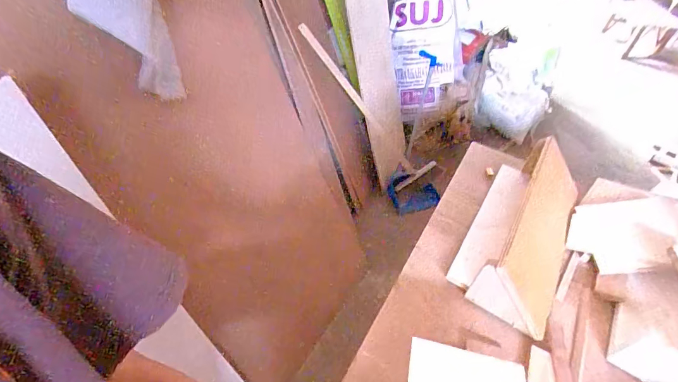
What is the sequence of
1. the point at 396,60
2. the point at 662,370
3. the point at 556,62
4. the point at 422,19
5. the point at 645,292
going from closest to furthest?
the point at 662,370 < the point at 645,292 < the point at 422,19 < the point at 396,60 < the point at 556,62

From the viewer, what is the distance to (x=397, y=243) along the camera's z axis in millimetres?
1849

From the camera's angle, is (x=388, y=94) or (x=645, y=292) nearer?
(x=645, y=292)

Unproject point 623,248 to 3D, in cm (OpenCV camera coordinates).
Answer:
(61.8, 12.4, 84.0)

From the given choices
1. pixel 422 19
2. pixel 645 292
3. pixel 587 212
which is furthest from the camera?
pixel 422 19

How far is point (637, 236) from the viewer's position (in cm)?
83.7

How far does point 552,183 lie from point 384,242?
1052 mm

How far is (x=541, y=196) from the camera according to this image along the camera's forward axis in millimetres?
842

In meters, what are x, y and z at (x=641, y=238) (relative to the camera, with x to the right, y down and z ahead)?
(0.651, 0.101, 0.833)

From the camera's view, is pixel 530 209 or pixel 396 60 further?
pixel 396 60

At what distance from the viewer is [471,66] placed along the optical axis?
209.2cm

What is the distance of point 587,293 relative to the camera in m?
0.81

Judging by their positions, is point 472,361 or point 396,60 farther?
point 396,60

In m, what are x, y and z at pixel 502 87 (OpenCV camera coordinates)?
(0.903, -0.571, 2.137)

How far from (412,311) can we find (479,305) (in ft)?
0.50

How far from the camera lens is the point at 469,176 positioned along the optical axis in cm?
101.0

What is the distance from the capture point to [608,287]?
32.05 inches

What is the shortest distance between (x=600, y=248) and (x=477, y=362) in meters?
0.47

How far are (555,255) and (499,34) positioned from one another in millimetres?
1823

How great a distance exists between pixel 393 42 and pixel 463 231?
1352 millimetres

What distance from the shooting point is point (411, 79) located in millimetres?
1966

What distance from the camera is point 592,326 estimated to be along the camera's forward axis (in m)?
0.76

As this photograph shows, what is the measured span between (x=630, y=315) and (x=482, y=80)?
1.62 meters
